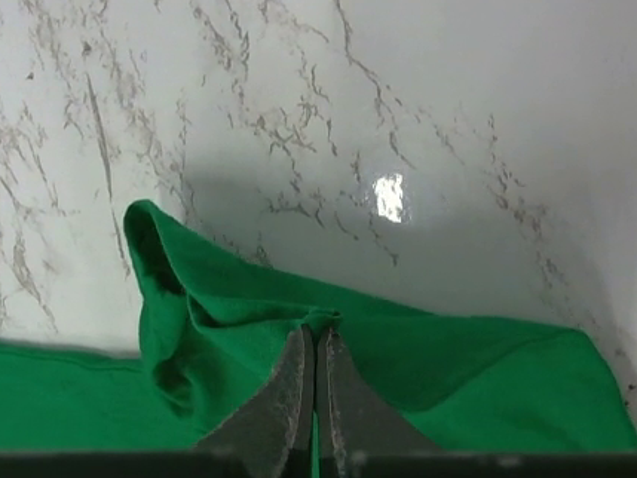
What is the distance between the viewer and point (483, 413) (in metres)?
0.188

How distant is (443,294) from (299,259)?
0.056 metres

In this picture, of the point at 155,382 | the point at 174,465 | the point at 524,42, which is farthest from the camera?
the point at 155,382

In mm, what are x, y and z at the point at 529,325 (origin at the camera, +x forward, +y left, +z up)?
(184, -68, -28)

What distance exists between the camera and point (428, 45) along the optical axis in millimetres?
180

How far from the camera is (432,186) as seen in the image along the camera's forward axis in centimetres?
18.9

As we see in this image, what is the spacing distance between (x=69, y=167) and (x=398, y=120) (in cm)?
15.5

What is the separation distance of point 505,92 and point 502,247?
0.155 feet

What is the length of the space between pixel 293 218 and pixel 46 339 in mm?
167

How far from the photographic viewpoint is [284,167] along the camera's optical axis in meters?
0.212

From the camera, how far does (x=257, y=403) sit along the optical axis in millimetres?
97

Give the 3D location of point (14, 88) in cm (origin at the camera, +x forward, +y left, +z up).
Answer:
(26.5, 13.7, 6.8)

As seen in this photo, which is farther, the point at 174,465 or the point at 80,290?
the point at 80,290

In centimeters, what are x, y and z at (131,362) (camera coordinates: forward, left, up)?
(27.2, 8.8, -5.9)

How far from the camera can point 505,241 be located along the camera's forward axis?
18.3 centimetres

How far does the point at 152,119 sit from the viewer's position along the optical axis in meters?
0.234

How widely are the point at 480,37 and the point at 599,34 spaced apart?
32 millimetres

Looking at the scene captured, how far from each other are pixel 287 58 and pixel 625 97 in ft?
0.350

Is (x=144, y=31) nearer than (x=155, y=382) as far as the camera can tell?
Yes

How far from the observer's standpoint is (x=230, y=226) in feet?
0.753

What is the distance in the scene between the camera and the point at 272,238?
0.222 m

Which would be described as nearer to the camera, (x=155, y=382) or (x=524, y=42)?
(x=524, y=42)

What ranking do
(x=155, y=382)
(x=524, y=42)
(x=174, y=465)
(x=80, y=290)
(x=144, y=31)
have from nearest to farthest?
1. (x=174, y=465)
2. (x=524, y=42)
3. (x=144, y=31)
4. (x=155, y=382)
5. (x=80, y=290)
